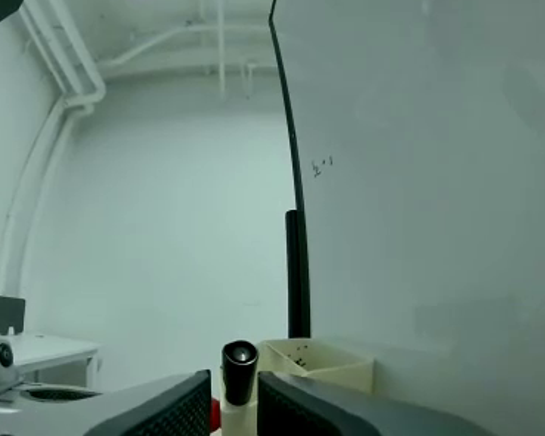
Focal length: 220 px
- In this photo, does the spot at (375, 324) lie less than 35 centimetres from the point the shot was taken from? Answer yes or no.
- yes
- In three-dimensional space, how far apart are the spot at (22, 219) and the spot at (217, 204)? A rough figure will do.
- 1.58 metres
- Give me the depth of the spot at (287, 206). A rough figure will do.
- 1.80 metres
